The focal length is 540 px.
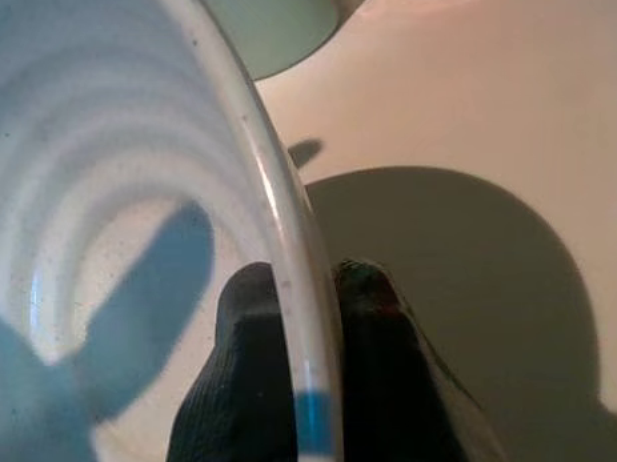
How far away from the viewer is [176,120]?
117mm

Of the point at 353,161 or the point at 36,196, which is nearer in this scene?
the point at 36,196

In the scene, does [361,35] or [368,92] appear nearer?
[368,92]

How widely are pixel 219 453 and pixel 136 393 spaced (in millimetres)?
92

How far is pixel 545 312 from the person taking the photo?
12.8 cm

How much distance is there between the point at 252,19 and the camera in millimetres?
293

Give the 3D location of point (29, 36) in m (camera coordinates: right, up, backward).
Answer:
(-0.063, 0.044, -0.116)

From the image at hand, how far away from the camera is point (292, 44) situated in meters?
0.305

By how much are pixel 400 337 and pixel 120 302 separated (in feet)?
0.322

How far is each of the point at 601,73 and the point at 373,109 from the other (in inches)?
3.34

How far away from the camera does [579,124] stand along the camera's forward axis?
0.168 metres

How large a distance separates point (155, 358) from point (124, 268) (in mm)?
26

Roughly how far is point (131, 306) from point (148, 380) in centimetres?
2.0

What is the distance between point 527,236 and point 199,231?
8.6 cm

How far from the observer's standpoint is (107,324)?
0.145 meters

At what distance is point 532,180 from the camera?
16.0cm

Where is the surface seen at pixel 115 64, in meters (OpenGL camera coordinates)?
(-0.043, 0.037, -0.115)

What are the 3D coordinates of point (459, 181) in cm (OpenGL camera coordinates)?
(4.7, 1.6, -17.3)

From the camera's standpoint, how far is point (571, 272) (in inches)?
5.19

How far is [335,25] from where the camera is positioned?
0.319m

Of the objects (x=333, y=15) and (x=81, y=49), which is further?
(x=333, y=15)

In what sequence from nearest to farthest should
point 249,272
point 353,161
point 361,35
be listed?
point 249,272 < point 353,161 < point 361,35

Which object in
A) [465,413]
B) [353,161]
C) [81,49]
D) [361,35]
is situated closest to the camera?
[465,413]
